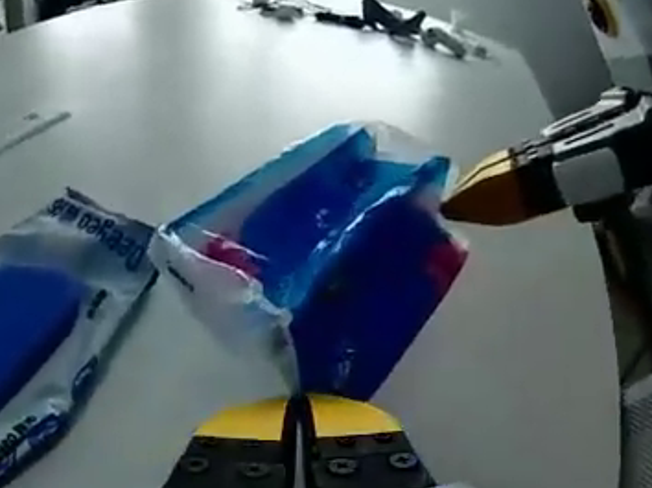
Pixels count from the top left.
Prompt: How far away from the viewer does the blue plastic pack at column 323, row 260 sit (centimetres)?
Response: 14.6 cm

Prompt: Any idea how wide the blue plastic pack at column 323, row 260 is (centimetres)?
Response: 10.4 cm

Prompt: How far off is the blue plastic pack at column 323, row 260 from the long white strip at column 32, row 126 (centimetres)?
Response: 36.9 cm

